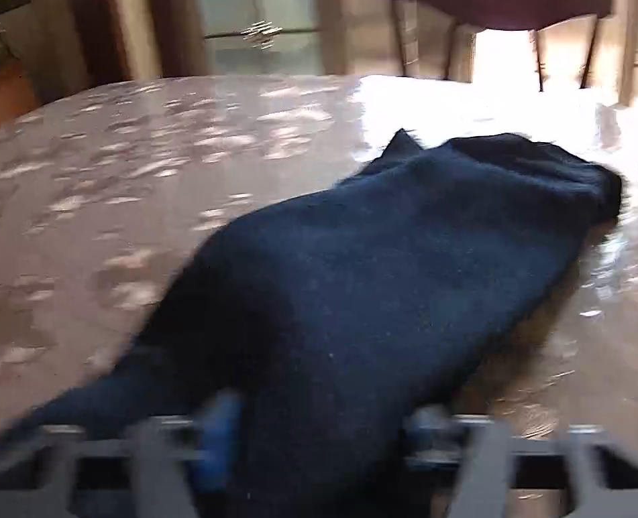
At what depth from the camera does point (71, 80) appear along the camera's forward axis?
2673 mm

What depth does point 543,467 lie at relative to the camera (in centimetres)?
7.4

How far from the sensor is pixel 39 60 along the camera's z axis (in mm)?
2660

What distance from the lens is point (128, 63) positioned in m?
2.55

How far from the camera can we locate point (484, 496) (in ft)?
0.22

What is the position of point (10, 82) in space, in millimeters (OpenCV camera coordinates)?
(-1688, -996, 2272)

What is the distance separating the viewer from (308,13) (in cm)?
236.3

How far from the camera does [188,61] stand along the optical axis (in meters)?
2.71

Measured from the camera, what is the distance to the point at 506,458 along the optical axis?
74mm

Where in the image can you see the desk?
(57,210)

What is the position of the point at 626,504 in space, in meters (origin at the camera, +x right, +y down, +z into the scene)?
(0.048, 0.038, 0.061)
